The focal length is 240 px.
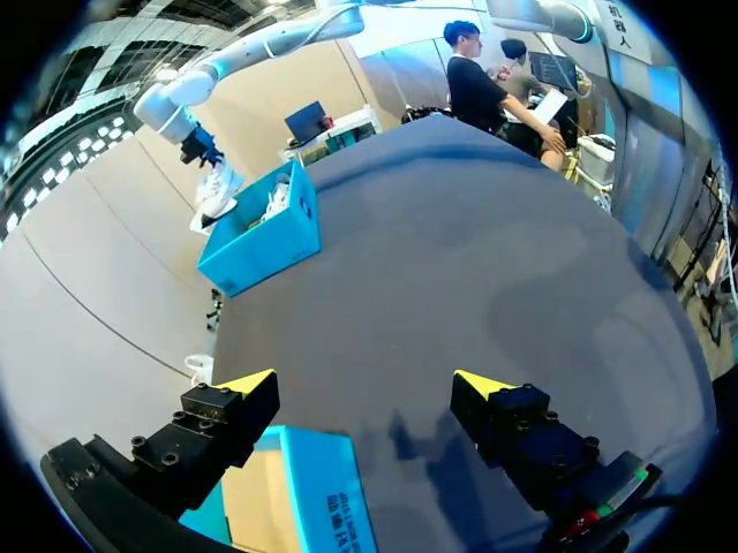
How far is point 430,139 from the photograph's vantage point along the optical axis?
74.8 cm

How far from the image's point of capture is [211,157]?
52.8 centimetres

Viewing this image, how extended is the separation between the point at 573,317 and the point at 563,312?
0.02 meters

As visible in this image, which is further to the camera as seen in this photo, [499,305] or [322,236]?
[322,236]

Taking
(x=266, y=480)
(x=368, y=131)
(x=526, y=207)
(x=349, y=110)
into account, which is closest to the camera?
(x=266, y=480)

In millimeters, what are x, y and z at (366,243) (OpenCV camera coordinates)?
(-1, -84, 524)

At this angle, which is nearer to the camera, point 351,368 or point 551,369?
point 551,369

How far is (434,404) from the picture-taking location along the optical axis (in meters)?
0.28

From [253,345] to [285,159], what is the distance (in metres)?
1.73

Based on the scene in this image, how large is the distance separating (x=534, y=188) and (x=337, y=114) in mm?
2188

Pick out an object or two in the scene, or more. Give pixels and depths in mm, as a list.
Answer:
- lifted shoe (217,189): 540 mm

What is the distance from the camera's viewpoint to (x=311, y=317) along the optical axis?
1.494ft

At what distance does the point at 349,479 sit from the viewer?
23.1cm

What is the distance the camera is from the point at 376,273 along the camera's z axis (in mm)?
461

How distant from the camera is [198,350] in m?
1.55

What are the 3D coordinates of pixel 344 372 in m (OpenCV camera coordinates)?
(-0.035, 0.141, 0.362)

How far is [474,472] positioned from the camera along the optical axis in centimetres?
20.7

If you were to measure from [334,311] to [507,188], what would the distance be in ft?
1.55
